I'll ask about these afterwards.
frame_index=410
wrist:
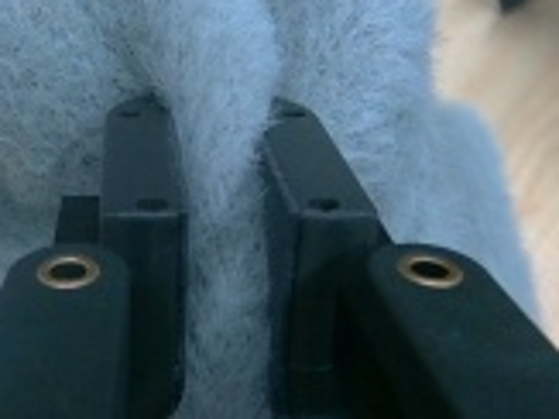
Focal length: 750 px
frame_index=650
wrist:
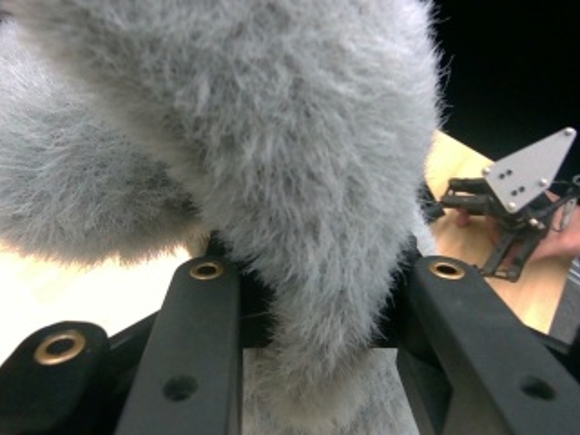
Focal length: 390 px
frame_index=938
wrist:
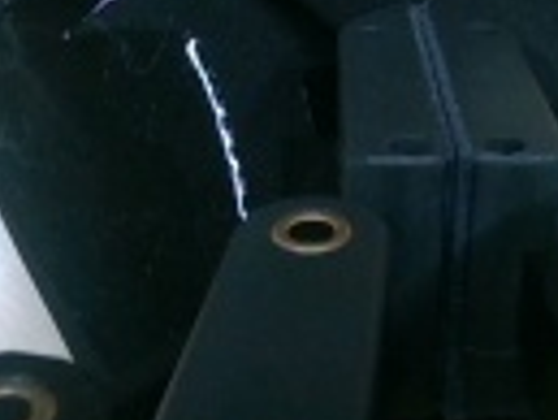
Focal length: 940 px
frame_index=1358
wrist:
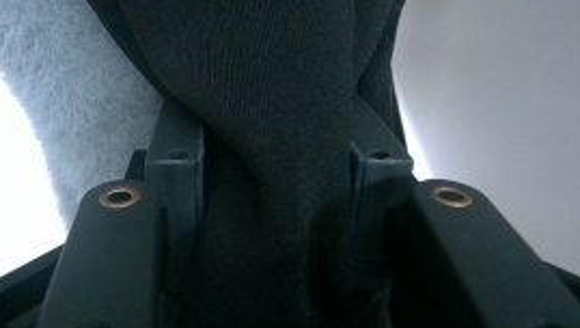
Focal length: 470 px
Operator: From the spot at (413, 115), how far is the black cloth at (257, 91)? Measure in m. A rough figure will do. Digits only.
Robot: 0.14
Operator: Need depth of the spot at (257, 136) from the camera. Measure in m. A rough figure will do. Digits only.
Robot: 0.09
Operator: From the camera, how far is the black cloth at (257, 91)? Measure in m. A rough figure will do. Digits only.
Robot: 0.09
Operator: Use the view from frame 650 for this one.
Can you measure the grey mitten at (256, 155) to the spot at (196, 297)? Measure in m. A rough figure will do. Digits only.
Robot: 0.03
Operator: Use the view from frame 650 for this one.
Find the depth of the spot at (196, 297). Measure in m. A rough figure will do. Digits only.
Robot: 0.07
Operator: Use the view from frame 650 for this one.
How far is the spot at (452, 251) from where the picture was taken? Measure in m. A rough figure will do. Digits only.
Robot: 0.48
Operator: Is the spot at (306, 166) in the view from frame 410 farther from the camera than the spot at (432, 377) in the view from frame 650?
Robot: yep
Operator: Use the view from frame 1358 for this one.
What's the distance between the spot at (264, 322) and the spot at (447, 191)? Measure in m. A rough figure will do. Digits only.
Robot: 0.04
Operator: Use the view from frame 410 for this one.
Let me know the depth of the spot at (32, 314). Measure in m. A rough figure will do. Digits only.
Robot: 0.07
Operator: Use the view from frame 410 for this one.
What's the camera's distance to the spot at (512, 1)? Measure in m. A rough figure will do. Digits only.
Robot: 0.28
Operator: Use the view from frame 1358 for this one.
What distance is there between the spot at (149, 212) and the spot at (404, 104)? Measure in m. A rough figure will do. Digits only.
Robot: 0.17
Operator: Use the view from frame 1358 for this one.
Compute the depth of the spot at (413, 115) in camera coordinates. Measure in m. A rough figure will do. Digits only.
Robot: 0.22
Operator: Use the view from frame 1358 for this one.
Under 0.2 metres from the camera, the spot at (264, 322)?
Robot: yep
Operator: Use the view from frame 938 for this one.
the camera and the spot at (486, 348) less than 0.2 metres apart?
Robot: yep
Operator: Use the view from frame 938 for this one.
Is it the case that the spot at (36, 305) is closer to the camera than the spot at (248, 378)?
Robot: nope
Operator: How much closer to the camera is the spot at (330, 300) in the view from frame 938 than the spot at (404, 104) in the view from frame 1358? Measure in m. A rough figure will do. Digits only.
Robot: 0.15
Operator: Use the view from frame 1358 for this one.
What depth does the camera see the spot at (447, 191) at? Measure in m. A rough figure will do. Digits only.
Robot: 0.08
